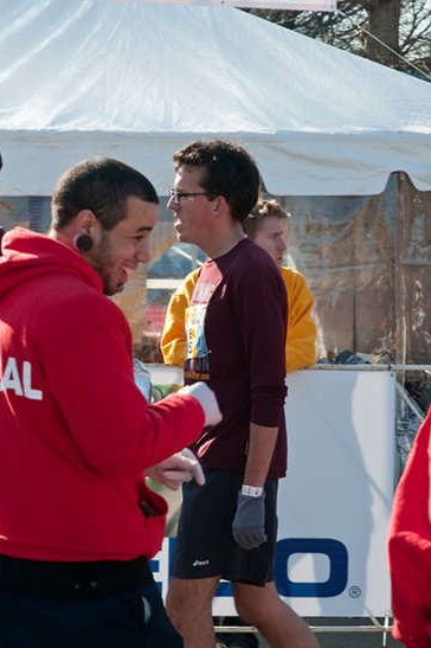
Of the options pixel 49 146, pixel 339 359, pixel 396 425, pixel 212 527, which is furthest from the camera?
pixel 339 359

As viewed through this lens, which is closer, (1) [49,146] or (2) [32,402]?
(2) [32,402]

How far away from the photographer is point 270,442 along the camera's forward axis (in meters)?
8.55

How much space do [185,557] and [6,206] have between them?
27.4 ft

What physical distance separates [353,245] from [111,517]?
14.0 meters

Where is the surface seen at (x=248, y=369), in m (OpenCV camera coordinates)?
(0.10, 0.14, 8.68)

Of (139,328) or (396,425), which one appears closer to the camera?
(396,425)

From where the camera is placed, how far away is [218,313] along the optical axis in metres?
8.73

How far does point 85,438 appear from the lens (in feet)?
17.5

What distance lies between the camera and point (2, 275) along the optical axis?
5.71 meters

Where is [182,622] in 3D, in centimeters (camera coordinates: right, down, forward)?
(-11, 97, 874)

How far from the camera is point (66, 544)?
547 centimetres

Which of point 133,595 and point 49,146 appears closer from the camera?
point 133,595

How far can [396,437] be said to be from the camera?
491 inches

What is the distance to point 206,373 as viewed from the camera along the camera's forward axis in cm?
887

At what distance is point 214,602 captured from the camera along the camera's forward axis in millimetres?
12241

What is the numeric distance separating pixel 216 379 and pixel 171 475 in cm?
292

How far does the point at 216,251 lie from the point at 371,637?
5.48 metres

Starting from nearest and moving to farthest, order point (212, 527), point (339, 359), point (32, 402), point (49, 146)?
point (32, 402) → point (212, 527) → point (49, 146) → point (339, 359)

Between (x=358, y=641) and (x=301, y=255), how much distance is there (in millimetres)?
6025

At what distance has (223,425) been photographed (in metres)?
8.78

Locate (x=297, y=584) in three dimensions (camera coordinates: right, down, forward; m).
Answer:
(0.37, 1.18, 12.24)

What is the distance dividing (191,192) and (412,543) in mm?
3113
